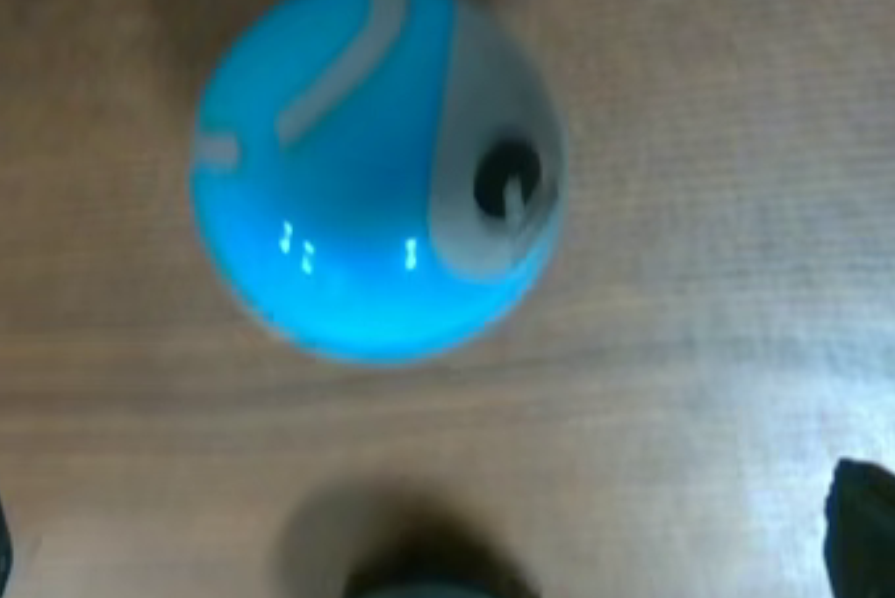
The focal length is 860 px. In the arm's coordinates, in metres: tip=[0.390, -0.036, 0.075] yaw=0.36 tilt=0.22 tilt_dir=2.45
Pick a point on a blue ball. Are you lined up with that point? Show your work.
Blue ball: at (380, 135)
Spot straight below the gripper: (419, 373)
Offset right in the image ≈ -0.005 m
Offset up in the image ≈ 0.037 m
Image right, in the arm's axes = (cos(yaw), sin(yaw)) = (cos(0.36), sin(0.36)) = (0.936, 0.352)
Image up, in the arm's axes = (-sin(yaw), cos(yaw)) = (-0.352, 0.936)
Move = offset right · image right + offset up · image up = -0.005 · (0.936, 0.352) + 0.037 · (-0.352, 0.936) = (-0.018, 0.033) m
New position = tip + move = (0.390, -0.036) + (-0.018, 0.033) = (0.372, -0.003) m
Distance to move = √((-0.018)² + 0.033²) = 0.038 m
Lined up (within 0.02 m)? 0.038 ≥ 0.02, so no
